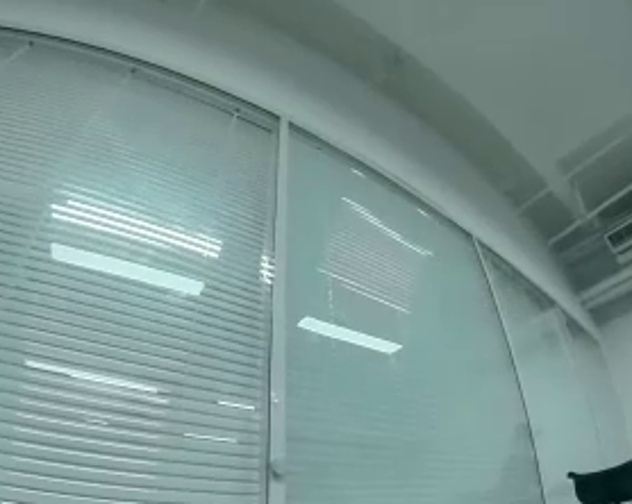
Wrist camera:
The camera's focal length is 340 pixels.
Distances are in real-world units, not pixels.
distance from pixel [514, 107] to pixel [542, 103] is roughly 21.2 centimetres
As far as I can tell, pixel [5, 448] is 33.2 centimetres from the camera.
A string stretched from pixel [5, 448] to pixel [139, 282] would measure 38.4 centimetres.
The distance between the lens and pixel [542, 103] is 224.9 centimetres.
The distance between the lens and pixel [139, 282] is 63.6 centimetres.
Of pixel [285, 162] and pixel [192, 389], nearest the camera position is pixel [192, 389].
